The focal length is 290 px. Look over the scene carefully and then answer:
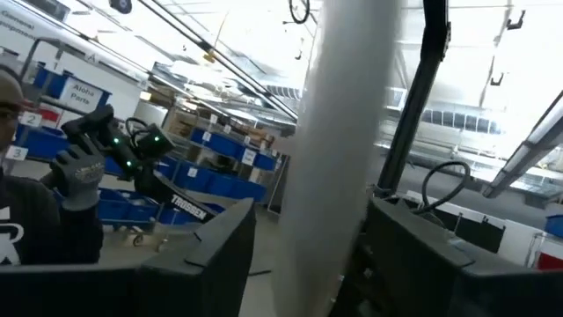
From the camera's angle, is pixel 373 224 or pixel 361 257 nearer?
pixel 373 224

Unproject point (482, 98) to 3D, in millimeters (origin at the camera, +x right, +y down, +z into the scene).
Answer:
(2160, -673, 3055)

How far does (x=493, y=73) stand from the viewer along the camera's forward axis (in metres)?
2.574

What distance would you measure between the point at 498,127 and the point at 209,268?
370.4 centimetres

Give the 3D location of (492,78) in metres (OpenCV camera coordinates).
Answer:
(1.972, -0.769, 2.659)

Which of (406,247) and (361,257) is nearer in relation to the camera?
(406,247)

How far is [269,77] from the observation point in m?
3.948

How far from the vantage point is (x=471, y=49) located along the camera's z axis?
238.5 cm

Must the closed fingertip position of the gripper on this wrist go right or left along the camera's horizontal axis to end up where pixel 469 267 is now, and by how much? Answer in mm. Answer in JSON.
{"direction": "right", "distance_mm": 27}

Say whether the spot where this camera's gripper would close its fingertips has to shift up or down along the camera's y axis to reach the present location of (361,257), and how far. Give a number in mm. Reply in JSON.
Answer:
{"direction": "down", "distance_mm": 97}

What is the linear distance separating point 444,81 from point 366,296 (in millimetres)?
3250

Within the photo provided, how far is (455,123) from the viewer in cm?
334.4

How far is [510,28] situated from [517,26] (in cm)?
3.8

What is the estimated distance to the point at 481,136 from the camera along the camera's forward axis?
3.146 m

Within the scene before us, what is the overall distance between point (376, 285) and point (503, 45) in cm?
267.4

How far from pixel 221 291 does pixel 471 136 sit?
388.4cm

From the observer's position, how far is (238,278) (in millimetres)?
84

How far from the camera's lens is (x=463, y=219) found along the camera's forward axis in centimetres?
371.5

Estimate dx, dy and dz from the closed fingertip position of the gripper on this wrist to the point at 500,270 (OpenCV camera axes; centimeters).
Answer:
(3.2, 0.3, -5.4)

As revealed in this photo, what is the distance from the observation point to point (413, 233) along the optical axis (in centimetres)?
7.4

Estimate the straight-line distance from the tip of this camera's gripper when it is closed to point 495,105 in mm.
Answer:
3796

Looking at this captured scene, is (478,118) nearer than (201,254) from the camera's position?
No

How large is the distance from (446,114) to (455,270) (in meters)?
3.883

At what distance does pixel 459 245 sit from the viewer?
0.220ft

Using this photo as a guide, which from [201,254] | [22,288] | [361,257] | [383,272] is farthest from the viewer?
[361,257]

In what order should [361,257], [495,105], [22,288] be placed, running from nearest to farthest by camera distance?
1. [22,288]
2. [361,257]
3. [495,105]

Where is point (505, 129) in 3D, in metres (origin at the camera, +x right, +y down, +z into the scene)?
(2.304, -0.316, 2.922)
